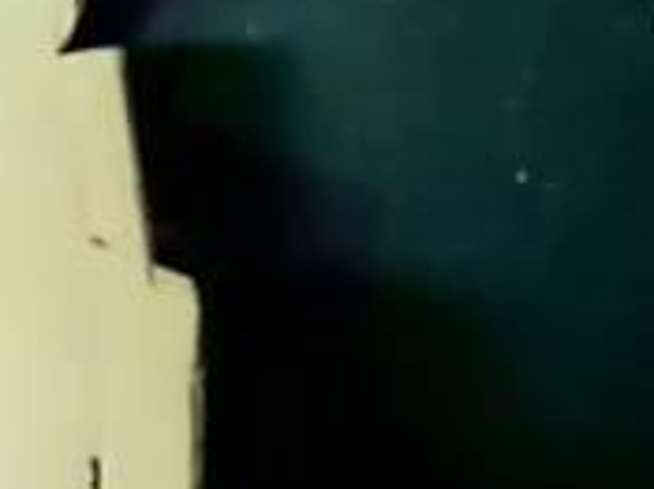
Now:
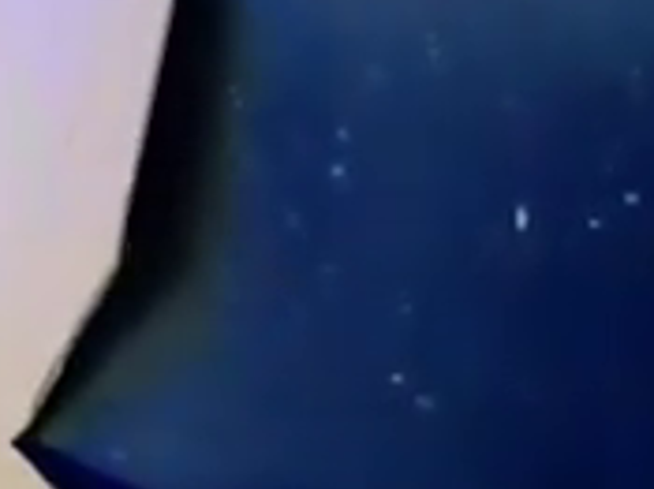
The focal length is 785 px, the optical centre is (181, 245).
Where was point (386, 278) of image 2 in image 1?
[505, 63]
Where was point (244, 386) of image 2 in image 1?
[346, 175]
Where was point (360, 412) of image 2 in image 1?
[473, 213]
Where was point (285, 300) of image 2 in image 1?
[391, 81]
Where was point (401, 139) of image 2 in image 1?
out of view
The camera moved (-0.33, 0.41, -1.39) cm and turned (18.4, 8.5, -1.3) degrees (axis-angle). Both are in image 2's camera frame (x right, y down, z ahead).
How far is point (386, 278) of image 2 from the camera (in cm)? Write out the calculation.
Match in image 1: (505, 63)
Lens distortion: too large to triangulate
Estimated depth ≈ 12.0 cm
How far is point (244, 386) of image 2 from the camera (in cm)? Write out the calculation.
Match in image 1: (346, 175)
Lens distortion: small
Corrected for the turn = (346, 175) rotated by (-18.4, -8.5, 1.3) degrees = (227, 432)
Shift in y = 432 - 386 = 46 px
Pixels from centre = 432 - 245 = 187 px
Depth = (focal length × move down - pixels from centre × move ahead) / shift = (785 × 0.41 - 187 × (-1.39)) / 46 = (321.85 - (-259.93)) / 46 = 581.78 / 46 = 12.6 cm
